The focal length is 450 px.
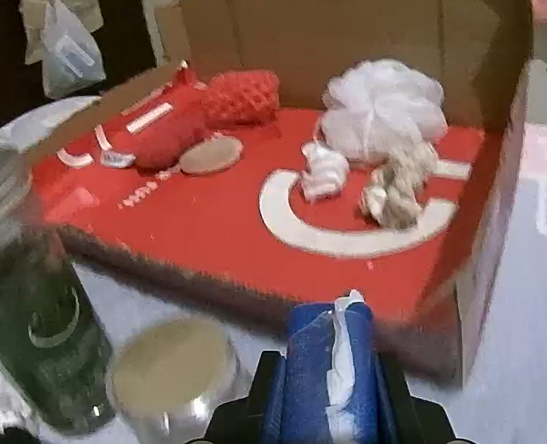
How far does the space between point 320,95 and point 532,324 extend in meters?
0.303

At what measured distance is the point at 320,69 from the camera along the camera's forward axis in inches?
16.02

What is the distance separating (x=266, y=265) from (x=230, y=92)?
21.2 cm

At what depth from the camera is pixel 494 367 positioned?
0.174 m

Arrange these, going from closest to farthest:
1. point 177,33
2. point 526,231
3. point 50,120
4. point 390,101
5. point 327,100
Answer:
point 526,231, point 390,101, point 327,100, point 177,33, point 50,120

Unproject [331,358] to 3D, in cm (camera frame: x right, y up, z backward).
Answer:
(1.4, -3.4, -10.8)

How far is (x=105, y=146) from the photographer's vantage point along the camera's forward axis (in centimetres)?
41.2

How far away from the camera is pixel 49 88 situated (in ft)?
4.156

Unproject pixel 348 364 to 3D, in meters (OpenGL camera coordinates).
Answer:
(0.018, -0.035, -0.104)

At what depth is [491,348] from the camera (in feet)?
0.600

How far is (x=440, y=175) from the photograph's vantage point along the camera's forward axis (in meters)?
0.305

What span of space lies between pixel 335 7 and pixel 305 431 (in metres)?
0.363

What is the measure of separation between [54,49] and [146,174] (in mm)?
1081

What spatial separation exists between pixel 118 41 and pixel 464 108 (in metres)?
1.494

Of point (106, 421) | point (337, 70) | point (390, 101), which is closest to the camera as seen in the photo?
point (106, 421)

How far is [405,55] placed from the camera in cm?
35.3

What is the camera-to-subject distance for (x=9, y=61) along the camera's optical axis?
3.771 feet

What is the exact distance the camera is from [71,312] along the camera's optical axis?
0.567 feet

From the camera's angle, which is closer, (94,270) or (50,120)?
(94,270)

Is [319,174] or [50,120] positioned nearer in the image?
[319,174]

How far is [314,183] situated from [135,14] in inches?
62.08

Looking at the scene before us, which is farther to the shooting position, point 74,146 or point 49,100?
point 49,100

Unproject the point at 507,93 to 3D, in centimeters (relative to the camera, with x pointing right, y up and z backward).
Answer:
(18.6, 10.7, -31.8)
